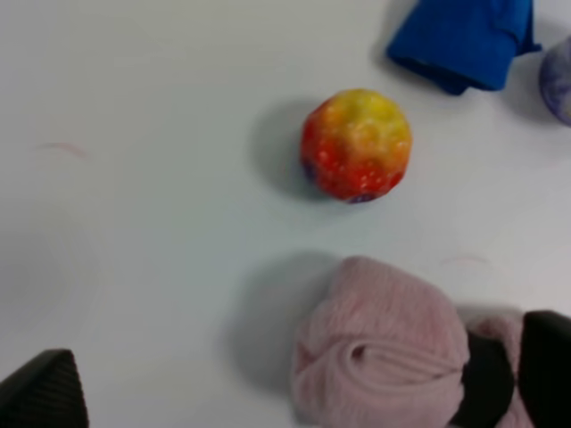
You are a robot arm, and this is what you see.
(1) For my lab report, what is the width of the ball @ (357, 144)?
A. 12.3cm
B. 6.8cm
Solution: B.
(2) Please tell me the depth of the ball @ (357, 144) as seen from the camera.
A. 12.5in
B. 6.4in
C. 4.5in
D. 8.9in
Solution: A.
